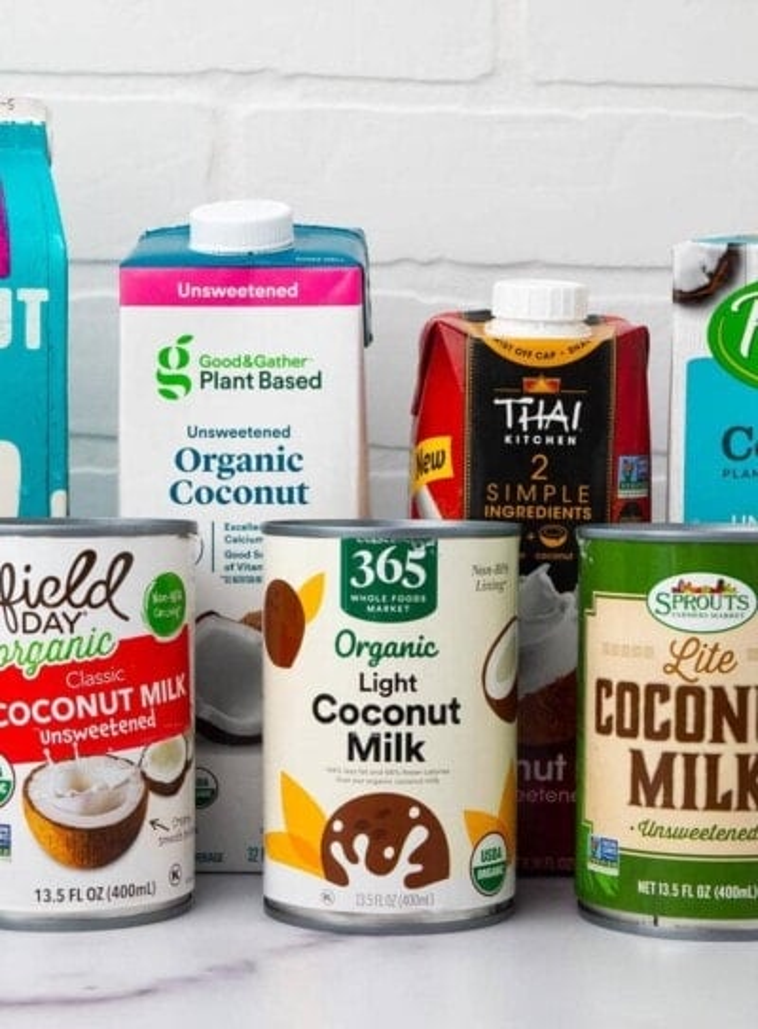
How long is the pink label band please?
72 mm
How long is the 365 whole foods market can located at column 389, row 722 please?
114 mm
How long is the can rim located at column 389, row 527 please?
71 mm
Range to the can rim located at column 389, row 527?
846 mm
How wide is the 365 whole foods market can located at column 389, row 722 where the fingers would close on it?
70 mm
